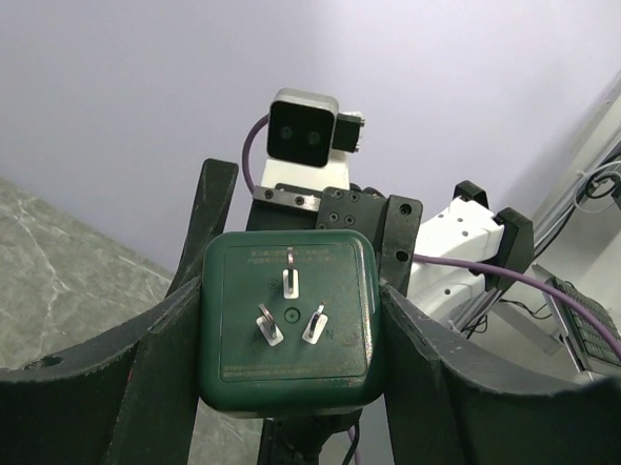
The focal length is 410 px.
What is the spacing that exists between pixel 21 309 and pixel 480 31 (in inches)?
29.75

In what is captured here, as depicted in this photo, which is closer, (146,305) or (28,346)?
(28,346)

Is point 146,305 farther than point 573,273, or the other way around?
point 573,273

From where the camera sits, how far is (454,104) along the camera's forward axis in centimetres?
68.3

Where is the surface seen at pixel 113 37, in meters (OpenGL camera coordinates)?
(-0.316, 0.312, -0.661)

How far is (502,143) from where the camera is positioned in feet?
2.296

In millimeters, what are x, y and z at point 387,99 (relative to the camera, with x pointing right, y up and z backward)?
(128, 219, -682)

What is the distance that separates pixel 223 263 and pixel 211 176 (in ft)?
0.407

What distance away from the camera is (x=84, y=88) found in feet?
2.245

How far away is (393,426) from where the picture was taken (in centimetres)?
12.3

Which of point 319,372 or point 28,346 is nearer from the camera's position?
point 319,372

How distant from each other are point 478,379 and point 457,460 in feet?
0.051

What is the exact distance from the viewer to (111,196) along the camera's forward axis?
73.3 centimetres

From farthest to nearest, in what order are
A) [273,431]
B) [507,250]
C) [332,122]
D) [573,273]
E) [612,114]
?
[573,273] > [612,114] > [273,431] > [507,250] > [332,122]

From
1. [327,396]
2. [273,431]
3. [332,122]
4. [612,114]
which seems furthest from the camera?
[612,114]

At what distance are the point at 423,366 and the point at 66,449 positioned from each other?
6.8 cm

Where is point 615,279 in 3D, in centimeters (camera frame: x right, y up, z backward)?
(60.8, -9.4, -80.8)

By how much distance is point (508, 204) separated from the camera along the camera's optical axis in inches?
28.80

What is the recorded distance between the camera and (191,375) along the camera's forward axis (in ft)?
0.391

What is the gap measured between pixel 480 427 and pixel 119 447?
2.54 inches

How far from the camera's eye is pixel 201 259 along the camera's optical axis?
19.9 centimetres

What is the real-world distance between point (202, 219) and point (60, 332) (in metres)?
0.382

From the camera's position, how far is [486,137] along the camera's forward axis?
2.287 ft
